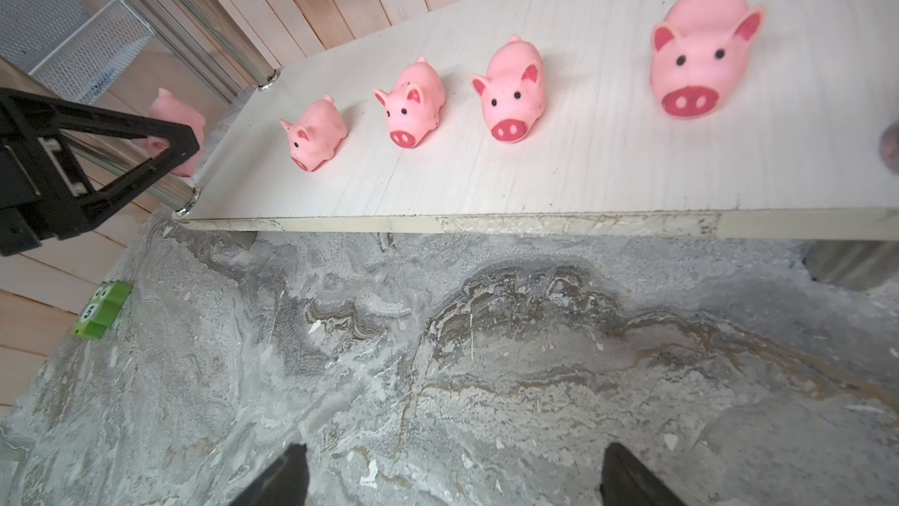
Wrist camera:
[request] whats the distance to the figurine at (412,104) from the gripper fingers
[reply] 6.8 in.
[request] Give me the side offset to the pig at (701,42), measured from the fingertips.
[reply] Right 3.4 in.
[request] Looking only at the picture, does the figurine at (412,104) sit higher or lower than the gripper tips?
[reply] Higher.
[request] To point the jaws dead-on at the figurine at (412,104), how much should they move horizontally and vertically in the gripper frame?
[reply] Left 1.1 in, up 3.3 in.
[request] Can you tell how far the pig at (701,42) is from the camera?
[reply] 4.8 in.
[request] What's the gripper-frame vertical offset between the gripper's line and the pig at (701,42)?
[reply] Up 4.1 in.
